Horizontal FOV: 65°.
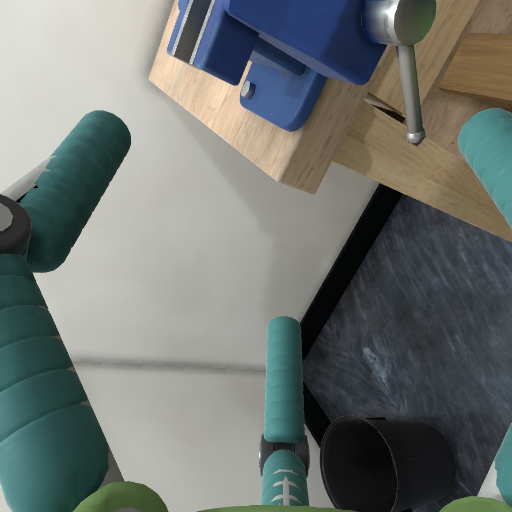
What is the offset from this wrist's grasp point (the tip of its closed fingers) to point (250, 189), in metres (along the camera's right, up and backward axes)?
(-0.025, 0.169, -0.977)

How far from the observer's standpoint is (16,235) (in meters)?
0.07

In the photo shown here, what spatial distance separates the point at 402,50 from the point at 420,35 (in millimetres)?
13

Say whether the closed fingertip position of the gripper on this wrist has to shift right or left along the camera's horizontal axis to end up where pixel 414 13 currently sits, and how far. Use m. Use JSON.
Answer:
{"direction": "right", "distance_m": 0.073}

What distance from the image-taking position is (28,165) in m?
0.86

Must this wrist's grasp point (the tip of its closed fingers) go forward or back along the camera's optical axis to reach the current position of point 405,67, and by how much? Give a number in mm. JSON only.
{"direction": "forward", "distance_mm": 109}

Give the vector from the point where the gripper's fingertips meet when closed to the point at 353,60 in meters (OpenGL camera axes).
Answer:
(0.049, 0.106, -0.117)

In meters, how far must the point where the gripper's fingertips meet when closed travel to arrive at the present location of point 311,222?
1.14

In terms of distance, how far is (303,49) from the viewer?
237 millimetres

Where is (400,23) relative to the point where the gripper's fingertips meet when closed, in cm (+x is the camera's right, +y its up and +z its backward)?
(6.6, 10.9, -8.3)

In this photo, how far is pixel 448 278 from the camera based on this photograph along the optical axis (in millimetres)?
1150

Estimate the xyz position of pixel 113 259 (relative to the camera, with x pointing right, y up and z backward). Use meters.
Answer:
(-0.369, -0.009, -1.045)

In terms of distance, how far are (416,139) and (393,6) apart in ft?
0.28

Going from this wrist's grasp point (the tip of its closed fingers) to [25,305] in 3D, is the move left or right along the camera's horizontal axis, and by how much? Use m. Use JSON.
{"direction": "left", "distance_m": 0.047}

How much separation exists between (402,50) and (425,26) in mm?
16

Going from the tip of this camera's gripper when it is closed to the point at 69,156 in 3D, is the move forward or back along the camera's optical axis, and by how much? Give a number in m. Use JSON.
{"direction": "back", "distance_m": 0.040}

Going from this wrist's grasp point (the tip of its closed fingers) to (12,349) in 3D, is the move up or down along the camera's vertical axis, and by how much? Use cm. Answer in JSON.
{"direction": "down", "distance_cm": 2.7}

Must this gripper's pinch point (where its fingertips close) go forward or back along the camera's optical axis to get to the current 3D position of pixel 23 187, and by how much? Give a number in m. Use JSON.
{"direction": "back", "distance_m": 0.050}

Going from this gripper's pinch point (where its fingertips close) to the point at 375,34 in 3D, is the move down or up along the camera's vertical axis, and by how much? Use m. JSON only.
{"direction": "up", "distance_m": 0.112}

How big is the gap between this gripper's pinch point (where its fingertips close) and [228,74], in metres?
0.16
